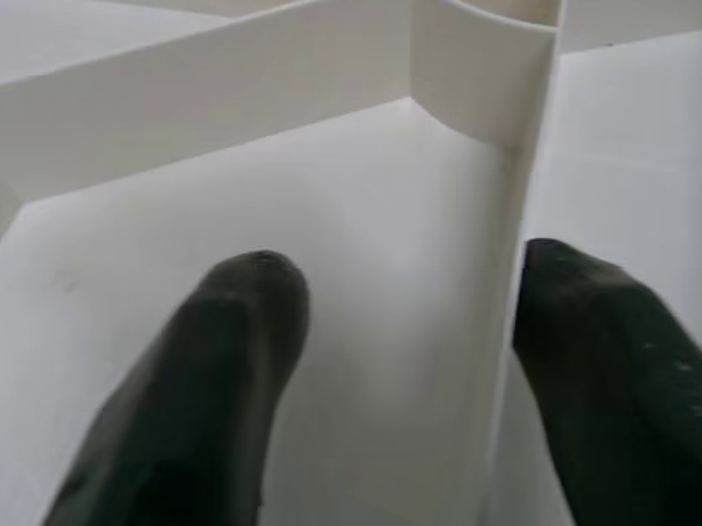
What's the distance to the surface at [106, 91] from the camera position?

13.7 centimeters

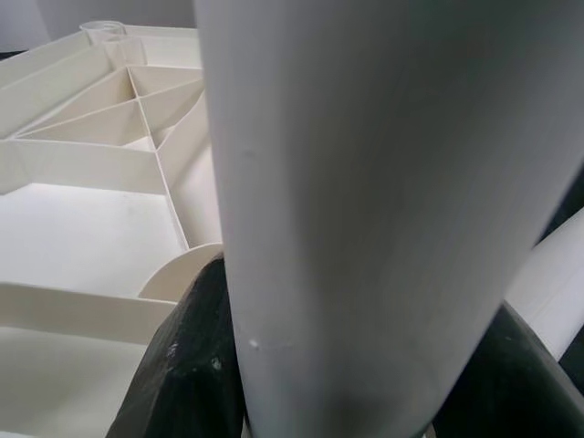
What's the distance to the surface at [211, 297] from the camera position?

6.3 centimeters

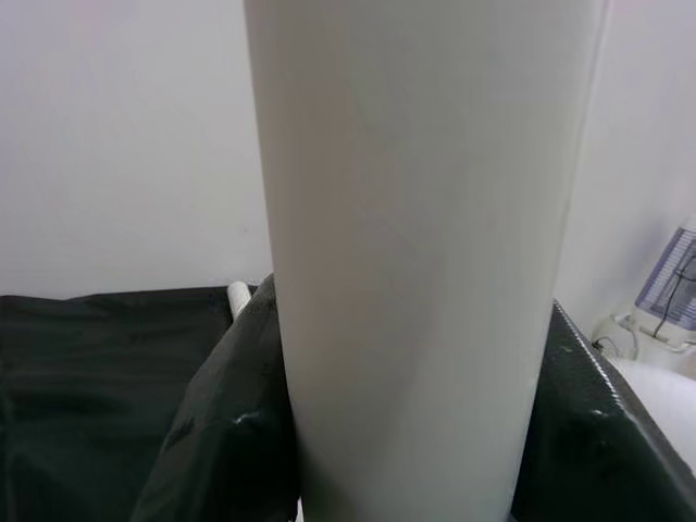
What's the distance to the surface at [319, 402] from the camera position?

5.7 centimeters

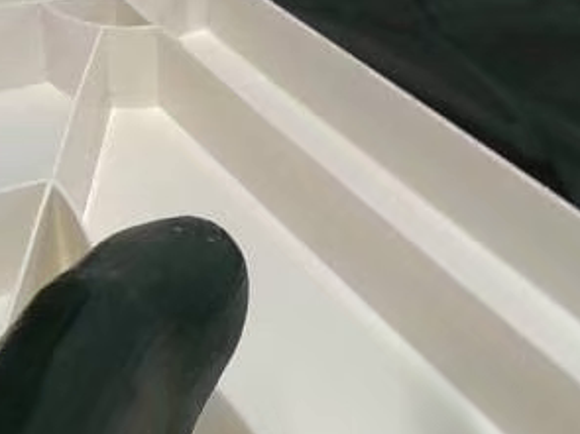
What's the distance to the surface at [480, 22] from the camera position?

40.3 centimeters

